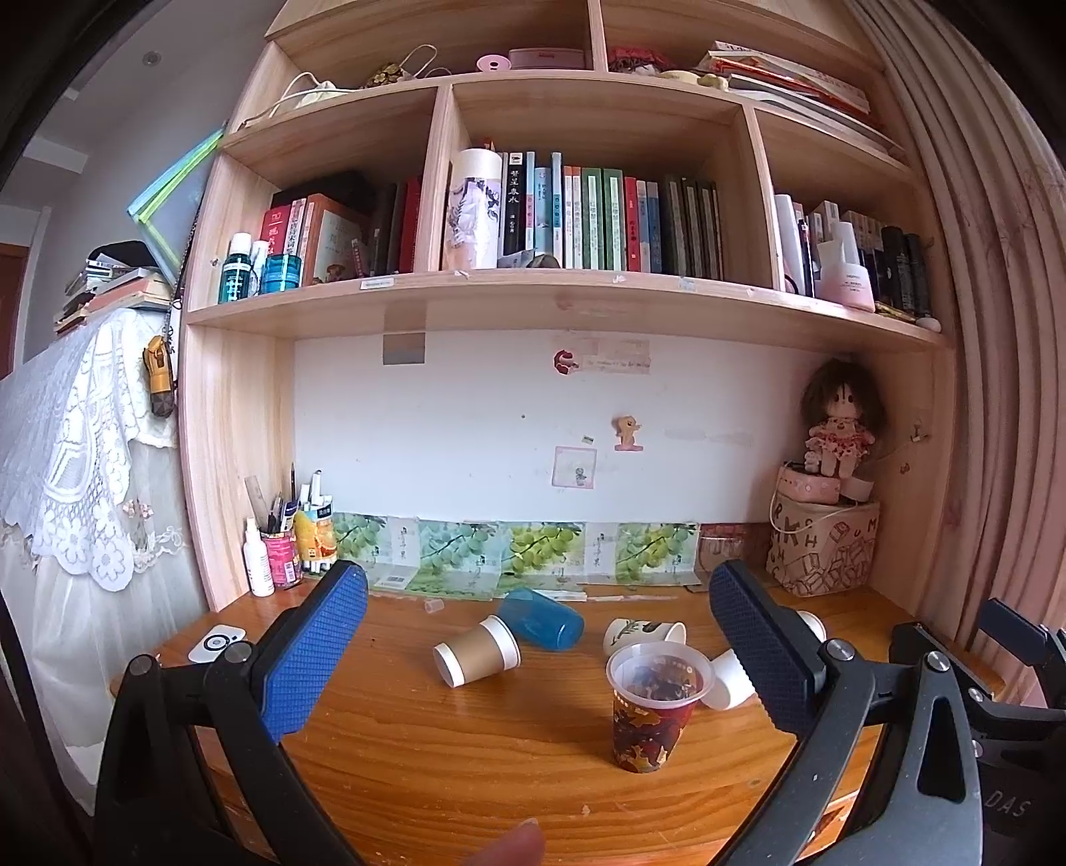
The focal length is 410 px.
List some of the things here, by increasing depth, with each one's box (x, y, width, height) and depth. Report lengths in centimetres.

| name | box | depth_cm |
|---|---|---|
| brown paper cup | [432, 615, 88, 72] | 41.2 |
| white paper cup | [603, 618, 84, 39] | 44.8 |
| book | [602, 169, 24, 101] | 49.7 |
| book | [503, 152, 22, 103] | 49.7 |
| book | [681, 178, 25, 100] | 50.1 |
| book | [660, 176, 29, 101] | 50.7 |
| book | [582, 168, 22, 102] | 50.8 |
| book | [533, 167, 19, 87] | 51.0 |
| book | [398, 177, 23, 96] | 51.1 |
| book | [624, 176, 16, 96] | 51.3 |
| book | [260, 204, 31, 50] | 52.6 |
| book | [383, 183, 23, 92] | 53.5 |
| book | [368, 183, 29, 93] | 53.9 |
| white cylindrical bottle | [243, 518, 31, 79] | 54.1 |
| doll | [801, 358, 86, 121] | 57.9 |

